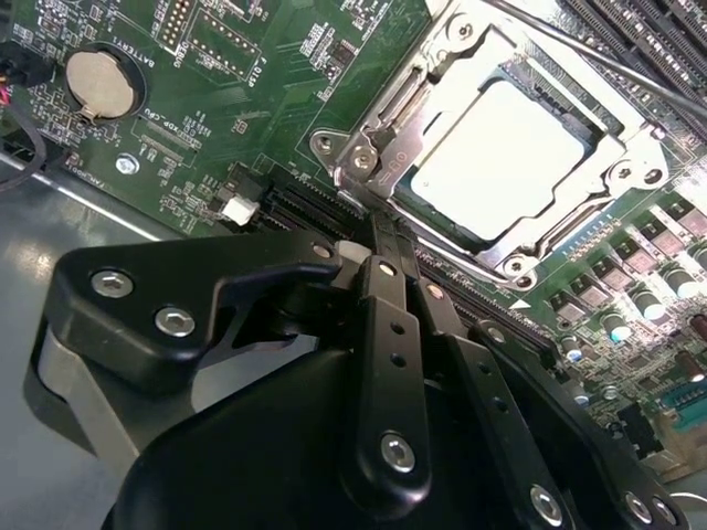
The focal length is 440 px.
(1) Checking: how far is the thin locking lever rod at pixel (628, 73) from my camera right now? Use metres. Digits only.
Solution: 0.12
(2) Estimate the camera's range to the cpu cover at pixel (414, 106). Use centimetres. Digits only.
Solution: 13
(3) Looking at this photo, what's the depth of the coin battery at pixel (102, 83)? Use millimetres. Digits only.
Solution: 131
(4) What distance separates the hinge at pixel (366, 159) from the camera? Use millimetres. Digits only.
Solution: 141
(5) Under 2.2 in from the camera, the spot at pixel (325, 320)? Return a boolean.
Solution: False
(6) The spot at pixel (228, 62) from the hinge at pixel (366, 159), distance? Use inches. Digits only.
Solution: 2
